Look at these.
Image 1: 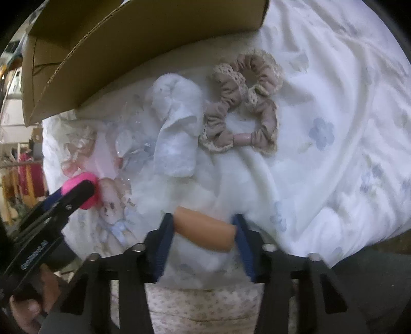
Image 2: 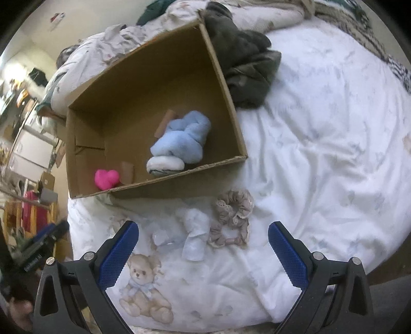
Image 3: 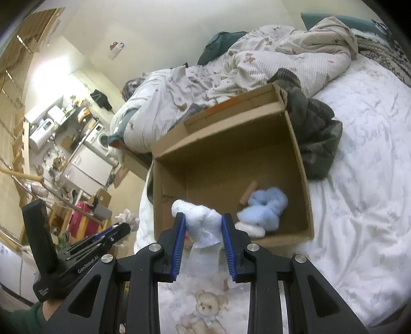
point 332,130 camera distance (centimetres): 21.8
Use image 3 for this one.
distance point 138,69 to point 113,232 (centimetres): 178.3
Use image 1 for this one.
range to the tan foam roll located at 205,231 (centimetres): 11.2
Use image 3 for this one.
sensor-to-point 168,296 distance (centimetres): 28.3
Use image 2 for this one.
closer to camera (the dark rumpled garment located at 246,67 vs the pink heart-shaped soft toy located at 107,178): dark rumpled garment
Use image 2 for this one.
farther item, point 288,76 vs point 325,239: point 288,76
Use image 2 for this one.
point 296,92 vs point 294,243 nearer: point 294,243
